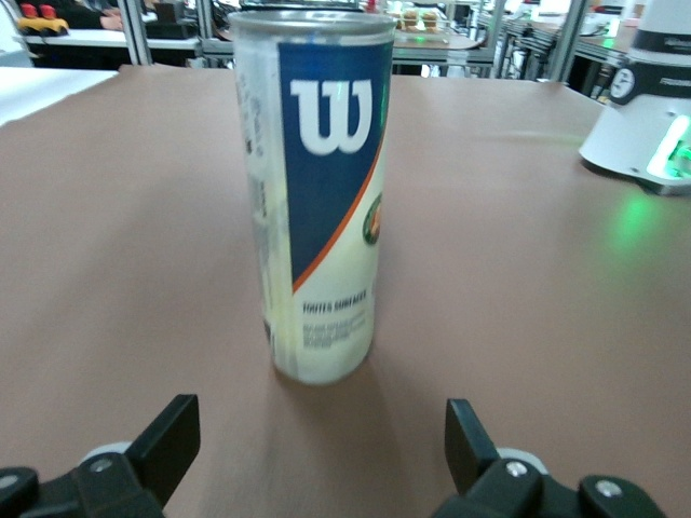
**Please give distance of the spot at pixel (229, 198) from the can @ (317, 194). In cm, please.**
33.5 centimetres

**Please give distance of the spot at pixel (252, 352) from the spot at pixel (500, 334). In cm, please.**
18.9 centimetres

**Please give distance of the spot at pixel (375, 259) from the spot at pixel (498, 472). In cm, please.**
14.9 centimetres

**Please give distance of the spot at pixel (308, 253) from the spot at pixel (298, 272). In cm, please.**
1.5 centimetres

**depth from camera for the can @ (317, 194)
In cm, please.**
19.5 centimetres

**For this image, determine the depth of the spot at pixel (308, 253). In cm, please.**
21.4 centimetres

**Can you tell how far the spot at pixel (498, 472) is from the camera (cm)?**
10.4 centimetres

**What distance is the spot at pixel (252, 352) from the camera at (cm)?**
30.0 centimetres

